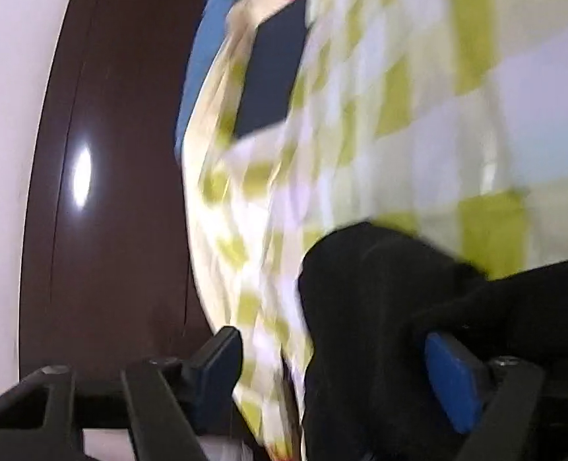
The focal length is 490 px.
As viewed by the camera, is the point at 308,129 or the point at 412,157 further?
the point at 308,129

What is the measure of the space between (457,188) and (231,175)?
0.537m

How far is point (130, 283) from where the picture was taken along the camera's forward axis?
40.79 inches

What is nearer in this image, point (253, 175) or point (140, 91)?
point (253, 175)

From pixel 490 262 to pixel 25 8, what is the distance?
1420 mm

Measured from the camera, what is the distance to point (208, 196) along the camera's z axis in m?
0.781

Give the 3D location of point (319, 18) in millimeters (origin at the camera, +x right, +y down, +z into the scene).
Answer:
(42, -276, 601)

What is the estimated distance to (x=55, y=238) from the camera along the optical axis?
1062mm

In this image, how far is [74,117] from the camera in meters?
1.089

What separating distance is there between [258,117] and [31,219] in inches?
26.13

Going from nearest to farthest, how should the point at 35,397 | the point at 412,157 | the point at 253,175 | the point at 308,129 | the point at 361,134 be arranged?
the point at 35,397 < the point at 412,157 < the point at 361,134 < the point at 308,129 < the point at 253,175

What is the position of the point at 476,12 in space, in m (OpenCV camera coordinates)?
(0.093, -0.109, 0.214)

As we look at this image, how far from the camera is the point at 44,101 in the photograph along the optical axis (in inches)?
43.76

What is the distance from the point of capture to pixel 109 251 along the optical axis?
1.046 metres

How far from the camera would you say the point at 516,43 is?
0.184 m

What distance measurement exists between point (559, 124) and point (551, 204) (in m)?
0.031

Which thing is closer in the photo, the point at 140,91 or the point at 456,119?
the point at 456,119

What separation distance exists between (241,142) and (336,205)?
35.4cm

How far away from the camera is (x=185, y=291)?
1.030 metres

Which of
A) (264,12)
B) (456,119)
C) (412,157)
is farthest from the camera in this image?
(264,12)

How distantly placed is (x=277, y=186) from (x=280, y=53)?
25.1 cm

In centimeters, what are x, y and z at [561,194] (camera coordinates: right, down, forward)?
(10.3, -1.3, 16.3)

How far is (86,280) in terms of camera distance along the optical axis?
3.430 ft
